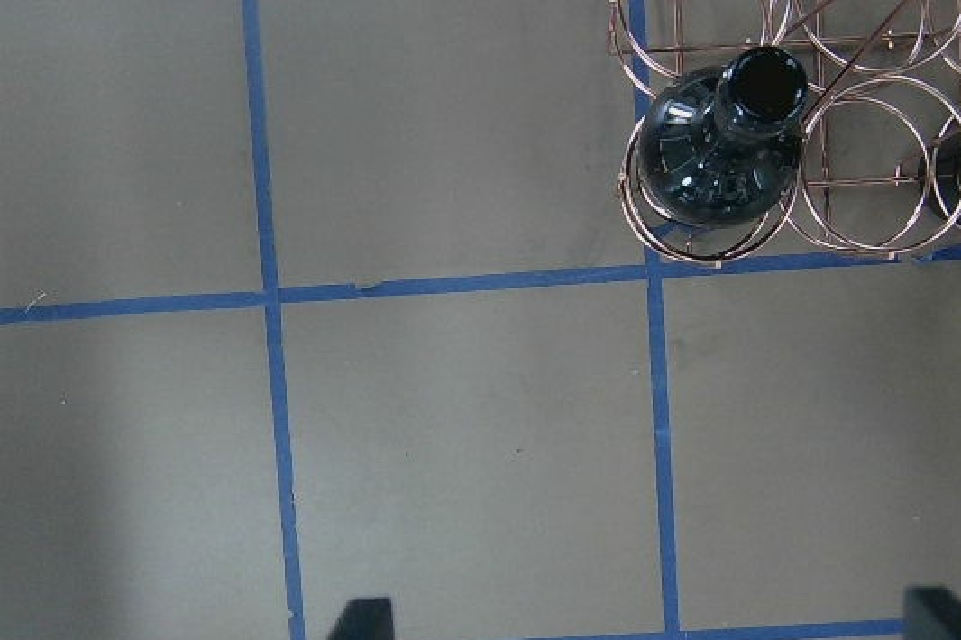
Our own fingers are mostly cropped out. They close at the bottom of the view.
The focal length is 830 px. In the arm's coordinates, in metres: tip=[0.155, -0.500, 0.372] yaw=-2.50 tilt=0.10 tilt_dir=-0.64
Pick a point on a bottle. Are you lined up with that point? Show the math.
Bottle: pixel (734, 166)
Going straight down, the gripper lands at: (618, 393)
Gap right in the image: about 0.046 m
Gap up in the image: about 0.113 m
Image right, in the arm's axes = (cos(yaw), sin(yaw)) = (cos(-2.50), sin(-2.50)) = (-0.801, -0.598)
Image up, in the arm's axes = (-sin(yaw), cos(yaw)) = (0.598, -0.801)
Move = gap right * image right + gap up * image up = 0.046 * (-0.801, -0.598) + 0.113 * (0.598, -0.801) = (0.031, -0.118) m
Target = tip + move = (0.155, -0.500) + (0.031, -0.118) = (0.186, -0.618) m
Length of the move = sqrt(0.031^2 + (-0.118)^2) = 0.122 m
Lined up (within 0.02 m)? 0.122 >= 0.02, so no
